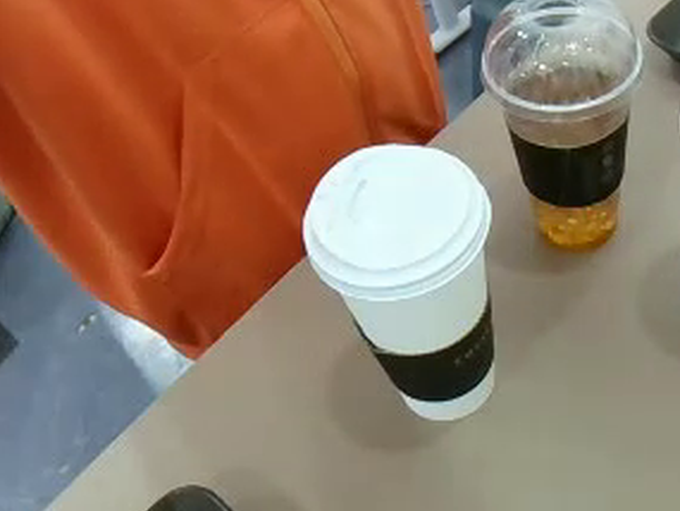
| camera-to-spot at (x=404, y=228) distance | 40.2cm |
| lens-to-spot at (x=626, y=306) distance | 53.4cm |
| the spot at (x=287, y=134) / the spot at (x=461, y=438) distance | 26.2cm |
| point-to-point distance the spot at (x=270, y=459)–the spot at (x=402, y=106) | 32.5cm |
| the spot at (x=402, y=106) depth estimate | 71.4cm |
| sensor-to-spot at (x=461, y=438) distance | 50.9cm |
